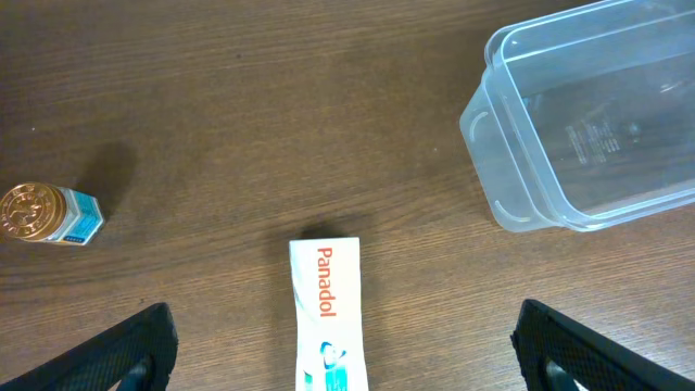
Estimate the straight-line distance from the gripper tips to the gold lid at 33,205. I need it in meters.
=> 0.250
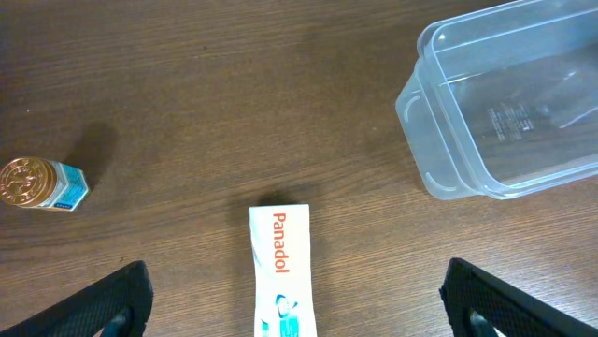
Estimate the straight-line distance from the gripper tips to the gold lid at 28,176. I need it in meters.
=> 0.250
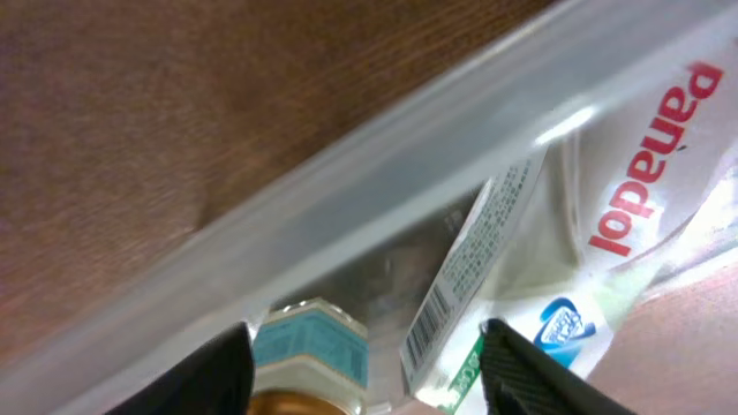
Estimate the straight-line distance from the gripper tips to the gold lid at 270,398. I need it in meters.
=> 0.030
